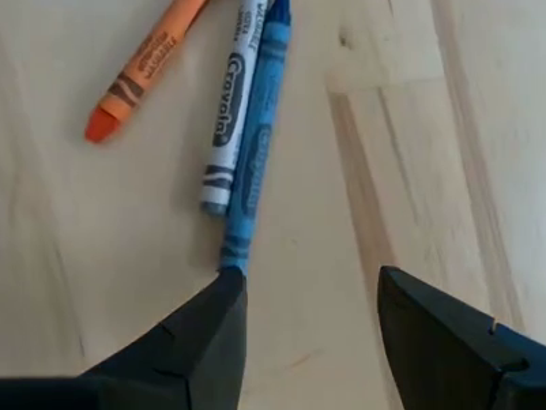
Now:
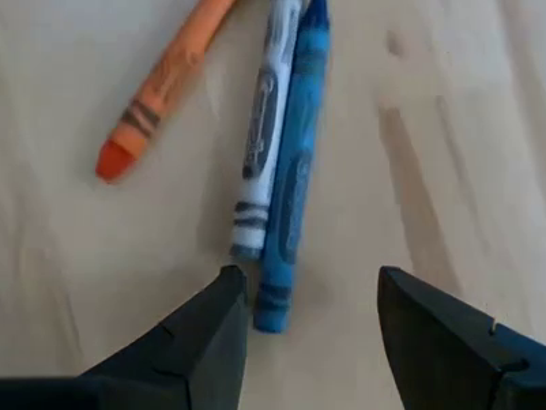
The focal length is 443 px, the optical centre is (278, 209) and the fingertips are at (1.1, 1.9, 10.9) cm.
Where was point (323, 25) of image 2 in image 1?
[285, 18]
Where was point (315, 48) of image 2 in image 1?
[278, 38]
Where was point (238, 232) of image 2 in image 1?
[207, 190]
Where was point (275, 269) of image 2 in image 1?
[238, 222]
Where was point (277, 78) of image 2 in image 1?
[244, 61]
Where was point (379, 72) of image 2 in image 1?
[331, 61]
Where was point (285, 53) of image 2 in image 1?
[252, 41]
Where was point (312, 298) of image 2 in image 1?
[268, 250]
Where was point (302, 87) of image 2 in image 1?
[266, 71]
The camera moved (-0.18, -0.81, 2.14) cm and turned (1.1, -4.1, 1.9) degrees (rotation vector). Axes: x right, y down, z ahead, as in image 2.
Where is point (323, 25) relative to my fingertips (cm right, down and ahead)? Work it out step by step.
Same point in image 1: (285, 18)
Lens distortion: small
Corrected for the turn = (285, 18) rotated by (-1.1, 4.1, -1.9) degrees = (310, 27)
Parallax in x = 310 - 323 = -13 px
Pixels from centre = 310 - 278 = 32 px
Depth = (focal length * move right - pixels from centre * move ahead) / parallax = (443 * (-0.18) - 32 * 2.14) / (-13) = (-79.74 - 68.48) / (-13) = -148.22 / (-13) = 11.4 cm
Right of the camera = (x - centre x) * depth / focal length = (323 - 278) * 11.4 / 443 = 1.2 cm
Down from the camera = (y - centre y) * depth / focal length = (25 - 209) * 11.4 / 443 = -4.7 cm
From the fingertips = (right, down, depth) - fingertips = (1.2, -4.7, 11.4) - (1.1, 1.9, 10.9) = (0.1, -6.6, 0.5) cm
Is that point where the fingertips would close? no
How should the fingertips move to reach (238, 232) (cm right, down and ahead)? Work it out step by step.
Same point in image 1: (207, 190)
Lens distortion: small
Corrected for the turn = (207, 190) rotated by (-1.1, 4.1, -1.9) degrees = (239, 200)
Parallax in y = 200 - 232 = -32 px
Pixels from centre = 200 - 209 = -9 px
Depth = (focal length * move down - pixels from centre * move ahead) / parallax = (443 * (-0.81) - (-9) * 2.14) / (-32) = (-358.83 - (-19.26)) / (-32) = -339.57 / (-32) = 10.6 cm
Right of the camera = (x - centre x) * depth / focal length = (238 - 278) * 10.6 / 443 = -1.0 cm
Down from the camera = (y - centre y) * depth / focal length = (232 - 209) * 10.6 / 443 = 0.6 cm
From the fingertips = (right, down, depth) - fingertips = (-1.0, 0.6, 10.6) - (1.1, 1.9, 10.9) = (-2.1, -1.3, -0.3) cm
Is that point where the fingertips would close? maybe
